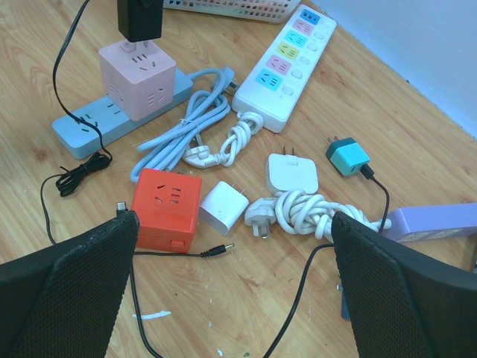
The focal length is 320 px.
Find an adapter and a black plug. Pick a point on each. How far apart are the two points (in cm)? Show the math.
Adapter: pixel (165, 205), depth ≈ 29.0 cm
Black plug: pixel (136, 14), depth ≈ 28.7 cm
Gap across the image ≈ 17.4 cm
Depth gap = 29.0 − 28.7 = 0.3 cm
Total distance = √(gap across the image² + depth gap²) = √(17.4² + 0.3²) = 17.4 cm
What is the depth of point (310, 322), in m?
0.330
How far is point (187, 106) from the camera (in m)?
0.400
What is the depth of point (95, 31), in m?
0.460
